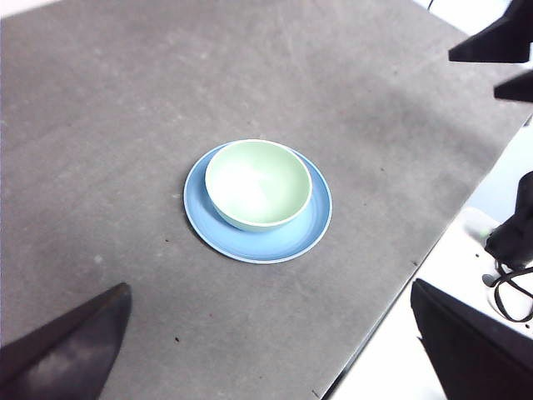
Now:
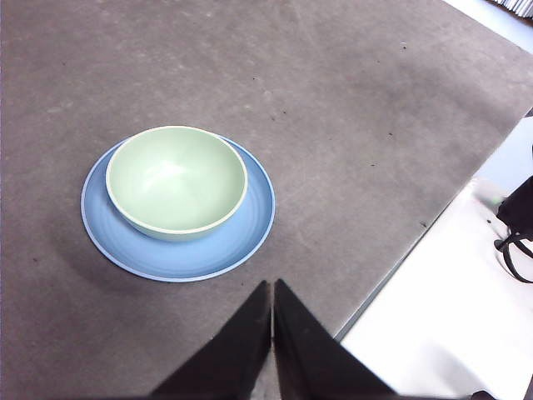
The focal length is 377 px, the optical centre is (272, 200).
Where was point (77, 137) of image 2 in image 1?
[87, 201]
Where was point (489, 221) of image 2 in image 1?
[477, 255]
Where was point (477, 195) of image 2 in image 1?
[466, 227]
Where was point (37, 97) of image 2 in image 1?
[48, 163]
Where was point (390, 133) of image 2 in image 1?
[381, 169]
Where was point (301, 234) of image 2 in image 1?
[298, 283]
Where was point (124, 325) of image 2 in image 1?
[141, 386]
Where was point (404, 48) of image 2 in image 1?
[395, 73]
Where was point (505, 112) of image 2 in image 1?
[494, 135]
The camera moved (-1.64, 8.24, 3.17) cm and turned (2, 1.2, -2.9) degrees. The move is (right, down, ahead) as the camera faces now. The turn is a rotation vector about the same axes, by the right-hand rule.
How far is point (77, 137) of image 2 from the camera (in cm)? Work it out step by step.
Same point in image 1: (87, 201)
Lens distortion: small
Corrected for the turn = (87, 201) rotated by (-2, -1.2, 2.9) degrees = (77, 205)
Parallax in y = 205 − 137 = 68 px
Pixels from centre = 205 − 200 = 5 px
Depth = (focal length × move down − pixels from centre × move ahead) ÷ parallax = (377 × 8.24 − 5 × 3.17) ÷ 68 = (3106.48 − 15.85) ÷ 68 = 3090.63 ÷ 68 = 45.5 cm
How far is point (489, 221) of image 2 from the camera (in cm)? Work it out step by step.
Same point in image 1: (477, 255)
Lens distortion: small
Corrected for the turn = (477, 255) rotated by (-2, -1.2, 2.9) degrees = (465, 278)
Parallax in y = 278 − 221 = 57 px
Pixels from centre = 278 − 200 = 78 px
Depth = (focal length × move down − pixels from centre × move ahead) ÷ parallax = (377 × 8.24 − 78 × 3.17) ÷ 57 = (3106.48 − 247.26) ÷ 57 = 2859.22 ÷ 57 = 50.2 cm
